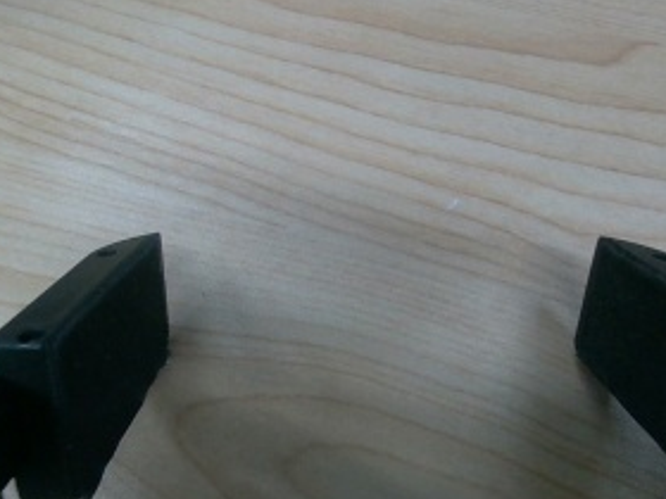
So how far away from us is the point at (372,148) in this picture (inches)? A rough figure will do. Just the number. 5
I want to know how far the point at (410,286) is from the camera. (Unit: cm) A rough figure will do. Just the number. 11
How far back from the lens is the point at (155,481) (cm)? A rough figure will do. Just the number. 9
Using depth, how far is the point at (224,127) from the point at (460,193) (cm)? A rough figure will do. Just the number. 6
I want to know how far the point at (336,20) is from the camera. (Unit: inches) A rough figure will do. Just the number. 6
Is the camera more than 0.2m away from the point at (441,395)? no
